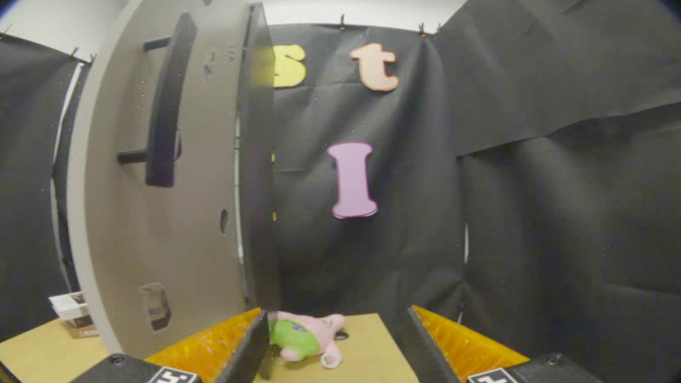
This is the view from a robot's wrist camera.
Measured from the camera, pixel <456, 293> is 37 inches away.
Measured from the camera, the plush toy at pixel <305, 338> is 22 inches away.
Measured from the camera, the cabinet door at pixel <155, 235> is 10 inches away.
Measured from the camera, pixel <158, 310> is 9 inches away.
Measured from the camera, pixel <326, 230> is 38 inches away.
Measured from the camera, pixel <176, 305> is 10 inches away.
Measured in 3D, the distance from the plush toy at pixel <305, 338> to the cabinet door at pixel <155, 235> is 19 inches.
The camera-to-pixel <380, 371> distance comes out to 20 inches.
